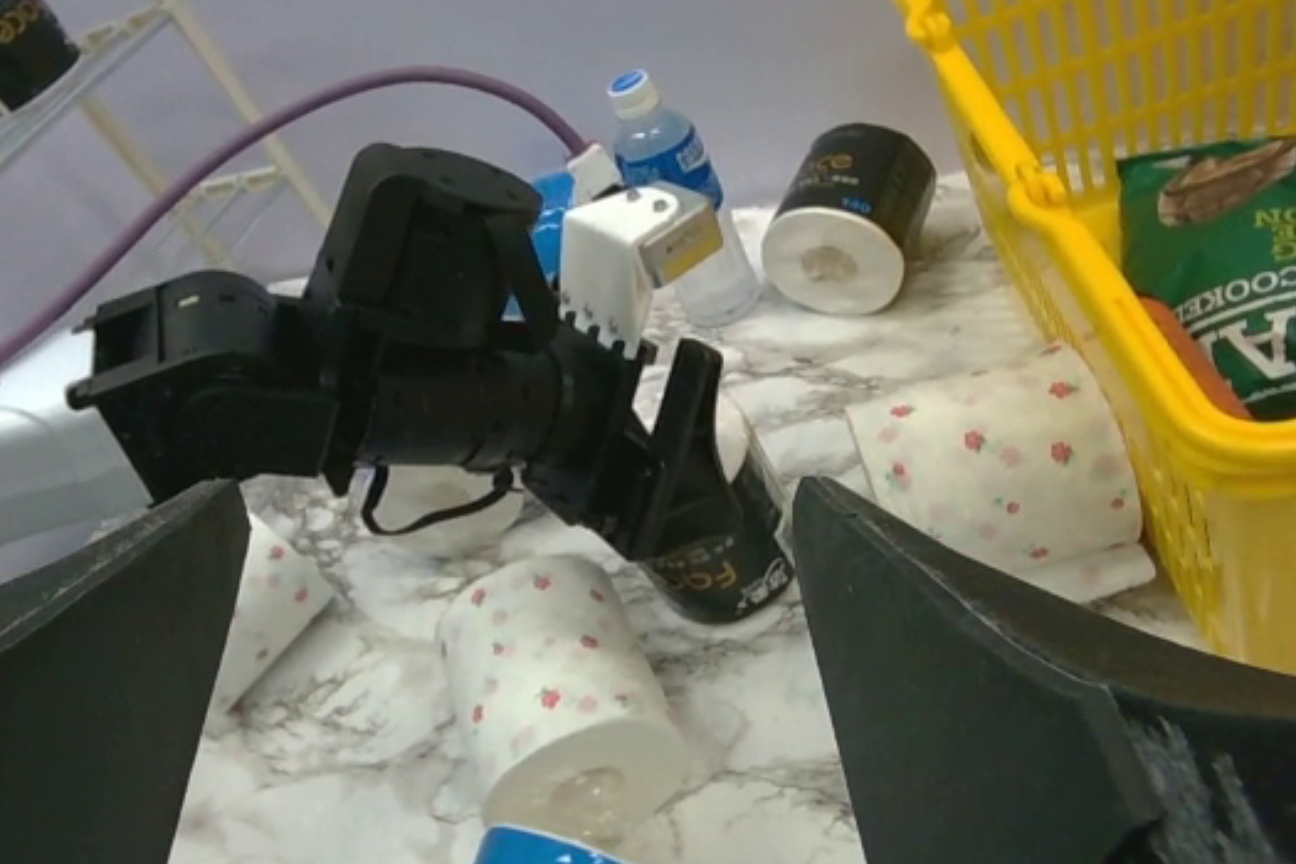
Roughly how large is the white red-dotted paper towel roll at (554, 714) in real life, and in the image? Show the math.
Real size: about 14.7 cm
Edges: (492, 573), (610, 839)
Apparent size = sqrt((610 - 492)^2 + (839 - 573)^2) = 291 px
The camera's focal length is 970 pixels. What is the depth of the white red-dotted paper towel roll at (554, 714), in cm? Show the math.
Depth = focal length * real size / apparent size = 970 * 14.7 / 291 = 49.0 cm
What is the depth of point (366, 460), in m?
0.375
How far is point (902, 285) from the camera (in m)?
0.677
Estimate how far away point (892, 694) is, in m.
0.106
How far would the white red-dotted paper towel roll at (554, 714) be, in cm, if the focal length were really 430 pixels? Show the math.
Depth = focal length * real size / apparent size = 430 * 14.7 / 291 = 21.7 cm
